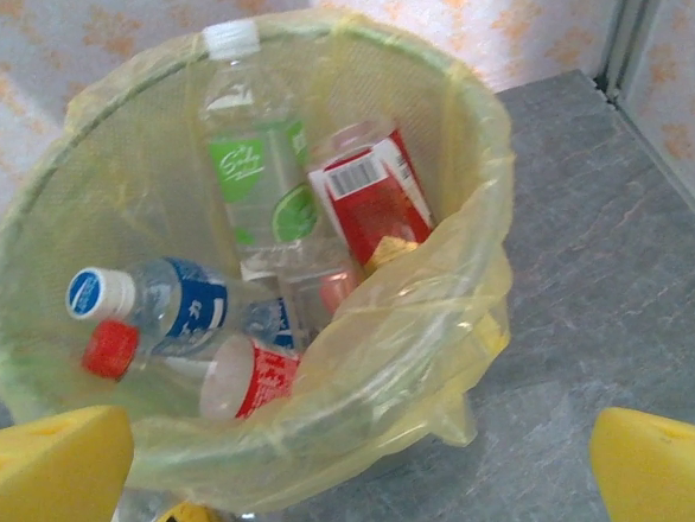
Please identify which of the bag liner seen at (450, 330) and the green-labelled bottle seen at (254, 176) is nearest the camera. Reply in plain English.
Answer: The bag liner sits closer.
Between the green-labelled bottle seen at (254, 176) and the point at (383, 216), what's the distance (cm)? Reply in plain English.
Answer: Straight line: 8.6cm.
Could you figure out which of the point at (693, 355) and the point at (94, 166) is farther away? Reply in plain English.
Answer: That would be the point at (693, 355).
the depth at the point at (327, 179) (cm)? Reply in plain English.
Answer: Depth: 28.2cm.
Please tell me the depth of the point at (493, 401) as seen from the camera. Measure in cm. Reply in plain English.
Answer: 41.5cm.
